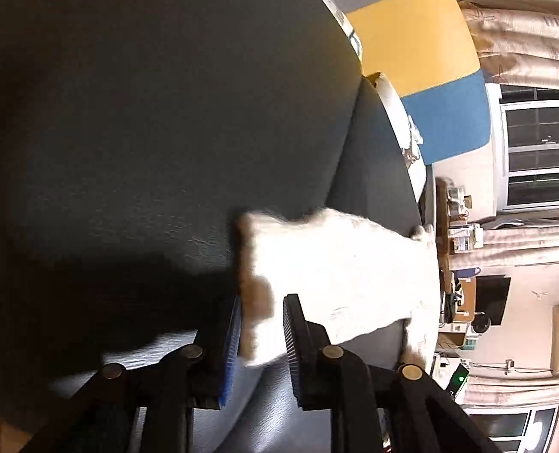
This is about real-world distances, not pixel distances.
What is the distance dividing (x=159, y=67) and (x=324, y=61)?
0.647 feet

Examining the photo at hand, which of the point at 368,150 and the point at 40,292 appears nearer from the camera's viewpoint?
the point at 40,292

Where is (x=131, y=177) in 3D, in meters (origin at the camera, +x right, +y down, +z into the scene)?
(-0.062, -0.021, 0.098)

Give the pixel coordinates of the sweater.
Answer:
[345, 274]

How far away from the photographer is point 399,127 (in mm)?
751

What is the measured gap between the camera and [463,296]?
169.3 cm

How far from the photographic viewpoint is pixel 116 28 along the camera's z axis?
8.3 centimetres

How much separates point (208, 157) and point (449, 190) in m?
1.58

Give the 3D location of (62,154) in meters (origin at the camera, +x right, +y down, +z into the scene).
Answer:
(-0.083, -0.029, 0.074)

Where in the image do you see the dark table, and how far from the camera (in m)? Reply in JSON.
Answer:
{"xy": [117, 124], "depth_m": 0.092}

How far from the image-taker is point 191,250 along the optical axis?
11.9 centimetres

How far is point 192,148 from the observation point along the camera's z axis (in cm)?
12.2

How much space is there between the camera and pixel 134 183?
9.9 centimetres

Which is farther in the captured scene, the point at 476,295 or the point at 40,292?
the point at 476,295

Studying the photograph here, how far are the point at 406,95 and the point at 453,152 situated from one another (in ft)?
1.17

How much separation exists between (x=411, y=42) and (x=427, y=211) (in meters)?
0.63

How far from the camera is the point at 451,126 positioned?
84.9 centimetres

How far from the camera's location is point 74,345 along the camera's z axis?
0.07 m
